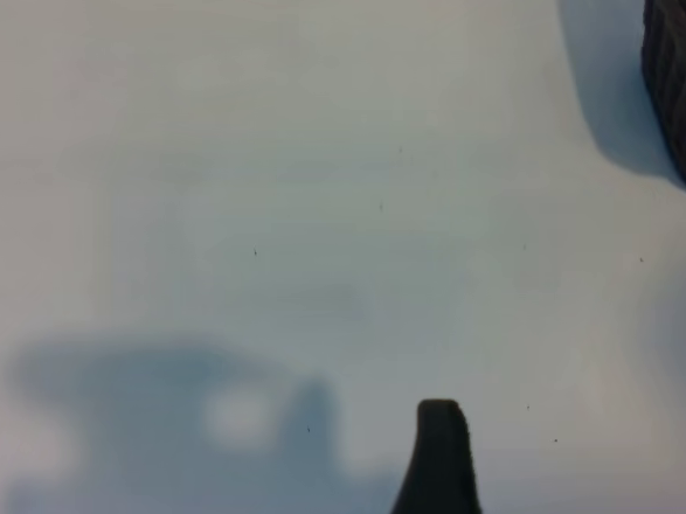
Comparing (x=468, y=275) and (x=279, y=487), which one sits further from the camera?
(x=468, y=275)

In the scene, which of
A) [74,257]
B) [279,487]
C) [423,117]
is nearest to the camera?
[279,487]

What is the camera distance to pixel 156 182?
41.5 centimetres

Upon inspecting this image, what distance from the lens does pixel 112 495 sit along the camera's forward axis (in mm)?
332

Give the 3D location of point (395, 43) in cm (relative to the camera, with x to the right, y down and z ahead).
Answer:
(4.2, -17.0, 47.7)

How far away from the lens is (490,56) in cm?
47.5

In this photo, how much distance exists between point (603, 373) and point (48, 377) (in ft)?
1.079

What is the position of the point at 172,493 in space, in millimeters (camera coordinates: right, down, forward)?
(-91, 127, 333)

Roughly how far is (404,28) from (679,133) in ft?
0.723

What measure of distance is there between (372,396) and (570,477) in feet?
0.392

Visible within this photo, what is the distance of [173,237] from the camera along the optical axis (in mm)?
398

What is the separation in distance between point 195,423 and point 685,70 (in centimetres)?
37.8

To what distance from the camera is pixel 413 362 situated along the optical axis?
368 mm

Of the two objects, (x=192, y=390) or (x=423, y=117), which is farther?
(x=423, y=117)

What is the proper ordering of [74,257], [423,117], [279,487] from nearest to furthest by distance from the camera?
[279,487] → [74,257] → [423,117]

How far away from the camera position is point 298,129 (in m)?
0.438

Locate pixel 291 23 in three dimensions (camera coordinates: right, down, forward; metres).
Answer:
(-0.041, -0.187, 0.482)

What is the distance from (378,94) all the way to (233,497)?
0.293 metres

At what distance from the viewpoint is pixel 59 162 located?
0.419 metres

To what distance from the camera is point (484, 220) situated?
0.412 m

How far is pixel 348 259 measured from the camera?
39.5 centimetres

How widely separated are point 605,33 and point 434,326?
11.82 inches

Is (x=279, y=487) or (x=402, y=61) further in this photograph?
(x=402, y=61)
